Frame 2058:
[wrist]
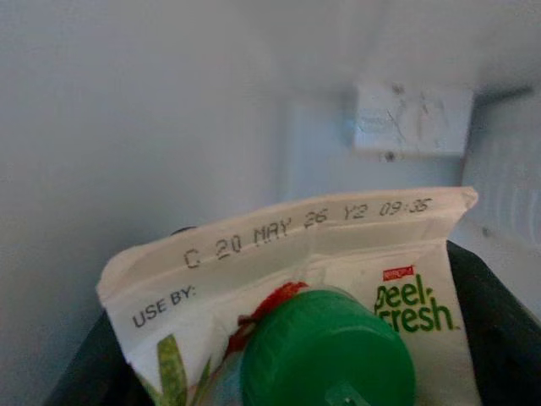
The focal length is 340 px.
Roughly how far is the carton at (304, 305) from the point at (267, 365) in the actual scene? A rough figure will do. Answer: 0.01 metres
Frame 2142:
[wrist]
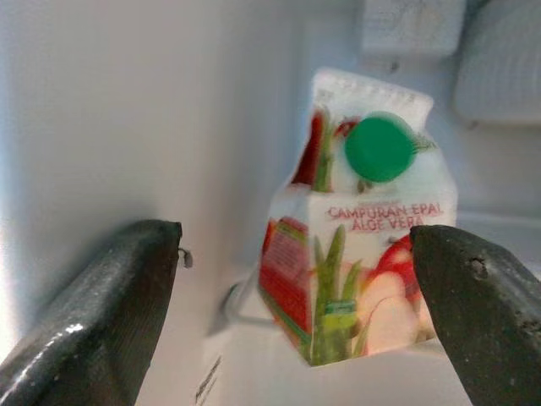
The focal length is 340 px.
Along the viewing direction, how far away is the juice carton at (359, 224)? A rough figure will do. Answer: 0.13 metres
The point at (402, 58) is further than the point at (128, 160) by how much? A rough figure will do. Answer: 0.21 metres
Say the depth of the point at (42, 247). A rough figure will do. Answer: 0.07 metres
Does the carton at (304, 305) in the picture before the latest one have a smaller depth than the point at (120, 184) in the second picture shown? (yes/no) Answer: Yes
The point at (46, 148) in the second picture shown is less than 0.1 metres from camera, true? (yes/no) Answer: Yes
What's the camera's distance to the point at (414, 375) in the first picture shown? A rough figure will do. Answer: 0.06 metres
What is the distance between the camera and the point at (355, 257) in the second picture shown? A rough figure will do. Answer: 0.13 metres
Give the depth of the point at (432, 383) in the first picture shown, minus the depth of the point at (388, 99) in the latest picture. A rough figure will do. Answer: -0.08 metres
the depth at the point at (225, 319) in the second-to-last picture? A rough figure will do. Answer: 0.06 metres
